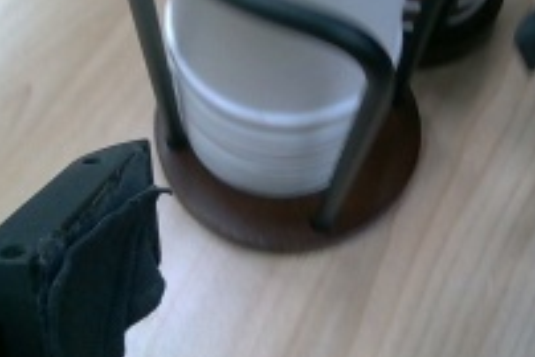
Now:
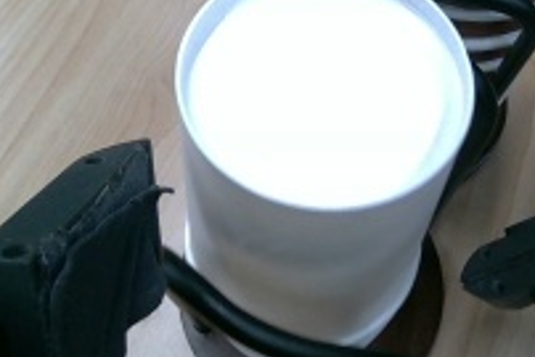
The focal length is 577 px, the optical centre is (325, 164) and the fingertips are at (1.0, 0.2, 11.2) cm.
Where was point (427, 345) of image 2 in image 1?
[398, 189]
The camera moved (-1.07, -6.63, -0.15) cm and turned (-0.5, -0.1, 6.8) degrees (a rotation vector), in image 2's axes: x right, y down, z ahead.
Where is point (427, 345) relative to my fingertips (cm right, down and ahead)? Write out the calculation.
In image 1: (398, 189)
Lens distortion: small
Without the rotation = (398, 189) rotated by (0.5, 0.1, -6.8) degrees = (401, 175)
Disparity in y = 175 − 345 = -170 px
Pixels from centre = 175 − 164 = 11 px
Depth = (focal length × move down − pixels from centre × move ahead) / disparity = (577 × (-6.63) − 11 × (-0.15)) / (-170) = (-3825.51 − (-1.65)) / (-170) = -3823.86 / (-170) = 22.5 cm
Right of the camera = (x − centre x) × depth / focal length = (427 − 325) × 22.5 / 577 = 4.0 cm
Down from the camera = (y − centre y) × depth / focal length = (345 − 164) × 22.5 / 577 = 7.1 cm
Offset = (right, down, depth) − fingertips = (4.0, 7.1, 22.5) − (1.0, 0.2, 11.2) = (3.0, 6.9, 11.3) cm
Between the fingers? no
